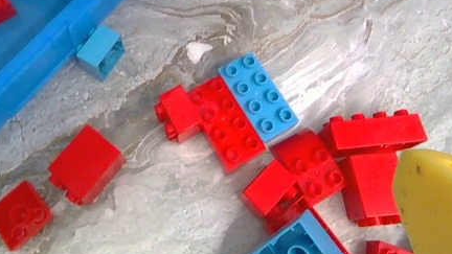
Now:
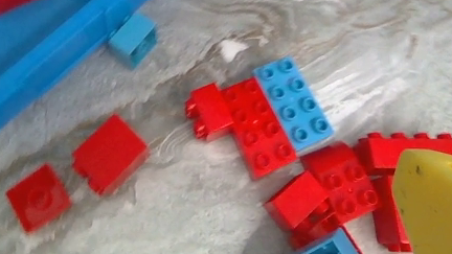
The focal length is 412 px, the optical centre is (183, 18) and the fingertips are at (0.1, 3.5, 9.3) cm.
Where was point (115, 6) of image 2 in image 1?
[78, 21]
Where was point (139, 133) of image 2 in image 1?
[114, 140]
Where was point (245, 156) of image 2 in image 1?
[216, 152]
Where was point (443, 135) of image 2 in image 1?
[399, 111]
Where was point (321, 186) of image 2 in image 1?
[289, 172]
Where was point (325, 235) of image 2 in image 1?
[294, 218]
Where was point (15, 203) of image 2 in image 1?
out of view
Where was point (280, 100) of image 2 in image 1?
[246, 95]
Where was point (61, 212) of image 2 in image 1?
[43, 226]
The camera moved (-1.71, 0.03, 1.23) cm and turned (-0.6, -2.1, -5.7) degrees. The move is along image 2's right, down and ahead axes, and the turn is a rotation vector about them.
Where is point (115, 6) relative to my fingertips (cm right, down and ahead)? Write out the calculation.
Same point in image 1: (78, 21)
Lens distortion: small
Corrected for the turn = (78, 21) rotated by (0.6, 2.1, 5.7) degrees = (94, 7)
Parallax in x = 94 - 115 = -21 px
Pixels from centre = 94 - 183 = -89 px
Depth = (focal length * move right - pixels from centre * move ahead) / parallax = (412 * (-1.71) - (-89) * 1.23) / (-21) = (-704.52 - (-109.47)) / (-21) = -595.05 / (-21) = 28.3 cm
Right of the camera = (x - centre x) * depth / focal length = (115 - 183) * 28.3 / 412 = -4.7 cm
Down from the camera = (y - centre y) * depth / focal length = (6 - 18) * 28.3 / 412 = -0.8 cm
From the fingertips = (right, down, depth) - fingertips = (-4.7, -0.8, 28.3) - (0.1, 3.5, 9.3) = (-4.8, -4.3, 19.0) cm
Would closing now pinch that exact spot? no
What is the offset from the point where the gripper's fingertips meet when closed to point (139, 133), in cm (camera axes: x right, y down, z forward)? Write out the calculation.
Same point in image 1: (114, 140)
Lens distortion: small
Corrected for the turn = (114, 140) rotated by (0.6, 2.1, 5.7) degrees = (118, 128)
Parallax in x = 118 - 139 = -21 px
Pixels from centre = 118 - 183 = -65 px
Depth = (focal length * move right - pixels from centre * move ahead) / parallax = (412 * (-1.71) - (-65) * 1.23) / (-21) = (-704.52 - (-79.95)) / (-21) = -624.57 / (-21) = 29.7 cm
Right of the camera = (x - centre x) * depth / focal length = (139 - 183) * 29.7 / 412 = -3.2 cm
Down from the camera = (y - centre y) * depth / focal length = (133 - 18) * 29.7 / 412 = 8.3 cm
From the fingertips = (right, down, depth) - fingertips = (-3.2, 8.3, 29.7) - (0.1, 3.5, 9.3) = (-3.3, 4.8, 20.4) cm
Would closing now pinch that exact spot? no
